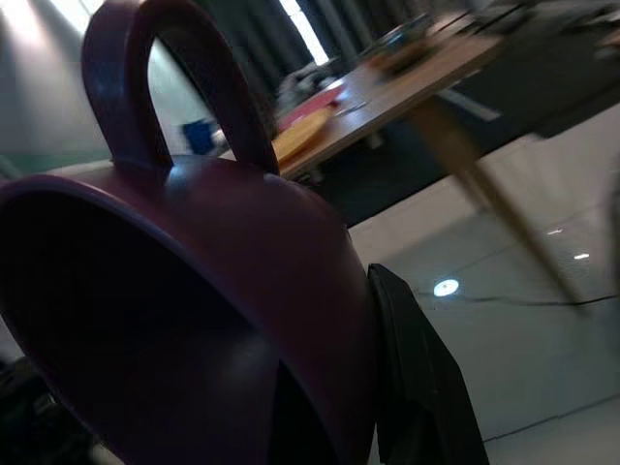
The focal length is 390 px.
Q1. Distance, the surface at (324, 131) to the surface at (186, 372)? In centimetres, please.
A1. 74.5

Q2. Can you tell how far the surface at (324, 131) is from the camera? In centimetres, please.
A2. 82.3

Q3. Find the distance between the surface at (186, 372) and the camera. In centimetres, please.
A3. 12.2

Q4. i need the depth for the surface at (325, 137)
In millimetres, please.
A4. 787

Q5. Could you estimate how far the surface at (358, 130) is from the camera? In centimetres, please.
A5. 72.2

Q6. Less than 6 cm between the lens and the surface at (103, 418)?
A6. no

